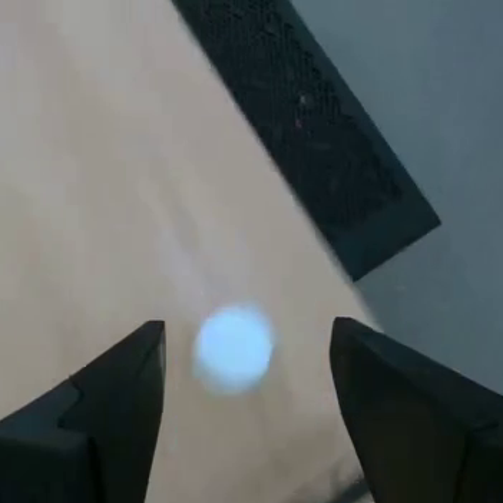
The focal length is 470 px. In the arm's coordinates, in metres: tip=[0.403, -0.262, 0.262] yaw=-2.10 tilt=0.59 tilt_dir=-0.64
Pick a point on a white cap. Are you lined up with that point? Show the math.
White cap: pixel (234, 346)
Going straight down, the gripper lands at: (223, 348)
Gap right in the image ≈ 0.004 m
Gap up in the image ≈ 0.001 m
Image right, in the arm's axes = (cos(yaw), sin(yaw)) = (cos(-2.10), sin(-2.10)) = (-0.505, -0.863)
Image up, in the arm's axes = (-sin(yaw), cos(yaw)) = (0.863, -0.505)
Move = gap right · image right + gap up · image up = 0.004 · (-0.505, -0.863) + 0.001 · (0.863, -0.505) = (-0.001, -0.004) m
Goal = tip + move = (0.403, -0.262) + (-0.001, -0.004) = (0.402, -0.266) m
Distance to move = √((-0.001)² + (-0.004)²) = 0.004 m
Lined up (within 0.02 m)? 0.004 < 0.02, so yes
